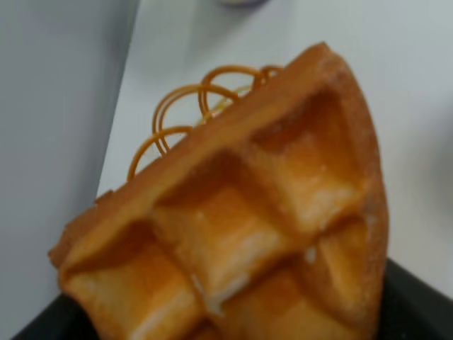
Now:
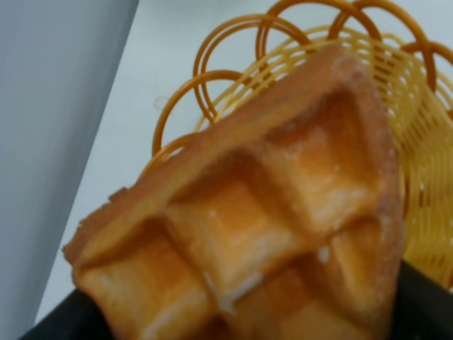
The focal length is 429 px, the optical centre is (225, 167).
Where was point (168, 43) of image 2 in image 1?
[153, 103]
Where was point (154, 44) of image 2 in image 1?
[143, 105]
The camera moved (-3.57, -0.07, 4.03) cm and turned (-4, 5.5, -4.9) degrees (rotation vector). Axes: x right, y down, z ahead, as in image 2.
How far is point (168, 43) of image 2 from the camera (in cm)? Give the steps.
Same point in image 1: (153, 103)
Lens distortion: small
Without the rotation = (153, 103) rotated by (4, -5.5, 4.9) degrees = (116, 62)
Parallax in x = 116 - 168 = -52 px
Pixels from centre = 116 - 225 = -109 px
Depth = (focal length * move right - pixels from centre * move ahead) / parallax = (429 * (-3.57) - (-109) * 4.03) / (-52) = (-1531.53 - (-439.27)) / (-52) = -1092.26 / (-52) = 21.0 cm
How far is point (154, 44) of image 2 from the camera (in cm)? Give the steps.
Same point in image 1: (143, 105)
Lens distortion: small
Without the rotation = (143, 105) rotated by (4, -5.5, 4.9) degrees = (105, 63)
Parallax in x = 105 - 154 = -49 px
Pixels from centre = 105 - 225 = -120 px
Depth = (focal length * move right - pixels from centre * move ahead) / parallax = (429 * (-3.57) - (-120) * 4.03) / (-49) = (-1531.53 - (-483.6)) / (-49) = -1047.93 / (-49) = 21.4 cm
